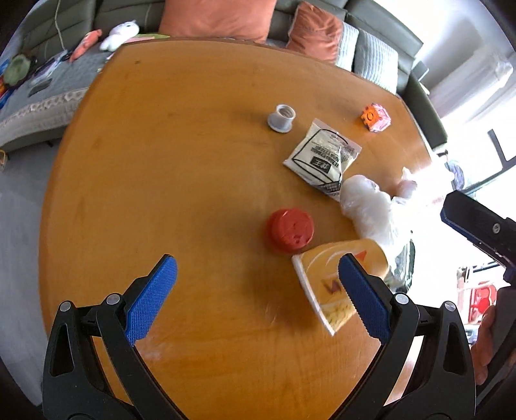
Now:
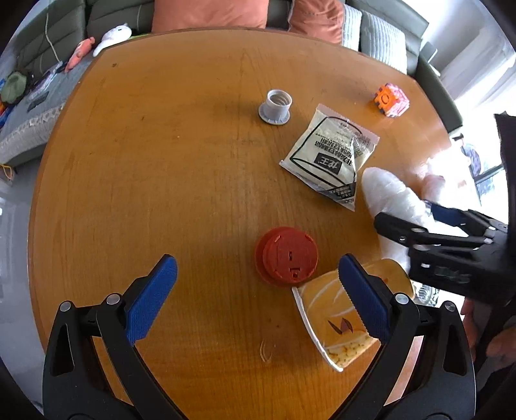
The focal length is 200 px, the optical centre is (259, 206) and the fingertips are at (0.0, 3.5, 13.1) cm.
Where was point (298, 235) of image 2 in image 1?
[299, 213]
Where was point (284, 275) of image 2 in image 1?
[289, 241]
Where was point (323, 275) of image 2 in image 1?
[317, 247]
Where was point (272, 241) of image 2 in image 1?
[280, 216]
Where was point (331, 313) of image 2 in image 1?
[324, 275]
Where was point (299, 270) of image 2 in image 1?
[300, 238]
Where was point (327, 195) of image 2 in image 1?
[319, 188]
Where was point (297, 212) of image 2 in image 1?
[296, 199]
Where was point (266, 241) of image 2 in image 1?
[276, 216]
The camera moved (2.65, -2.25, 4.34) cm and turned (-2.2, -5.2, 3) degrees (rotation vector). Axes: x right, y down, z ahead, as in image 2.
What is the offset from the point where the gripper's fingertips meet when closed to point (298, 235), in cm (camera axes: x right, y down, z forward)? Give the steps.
In image 1: (299, 213)
Lens distortion: small
Corrected for the turn = (299, 213) rotated by (2.2, 5.2, -3) degrees = (318, 203)
Shift in y = 203 - 235 = -32 px
Pixels from centre = 203 - 206 = -3 px
Depth = (focal length * move down - pixels from centre * move ahead) / shift = (200 * (-2.25) - (-3) * 4.34) / (-32) = (-450 - (-13.02)) / (-32) = -436.98 / (-32) = 13.7 cm
Right of the camera = (x - centre x) * depth / focal length = (298 - 259) * 13.7 / 200 = 2.7 cm
Down from the camera = (y - centre y) * depth / focal length = (235 - 206) * 13.7 / 200 = 2.0 cm
Offset = (right, down, depth) - fingertips = (2.7, 2.0, 13.7) - (0.0, 3.5, 13.1) = (2.7, -1.5, 0.6) cm
Would closing now pinch that exact spot? maybe
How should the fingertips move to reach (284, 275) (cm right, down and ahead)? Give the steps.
In image 1: (289, 241)
Lens distortion: small
Corrected for the turn = (289, 241) rotated by (2.2, 5.2, -3) degrees = (309, 232)
Shift in y = 232 - 275 = -43 px
Pixels from centre = 232 - 206 = 26 px
Depth = (focal length * move down - pixels from centre * move ahead) / shift = (200 * (-2.25) - 26 * 4.34) / (-43) = (-450 - 112.84) / (-43) = -562.84 / (-43) = 13.1 cm
Right of the camera ≈ 1.8 cm
Down from the camera ≈ 4.8 cm
Offset = (right, down, depth) - fingertips = (1.8, 4.8, 13.1) - (0.0, 3.5, 13.1) = (1.8, 1.3, 0.0) cm
Would closing now pinch that exact spot? maybe
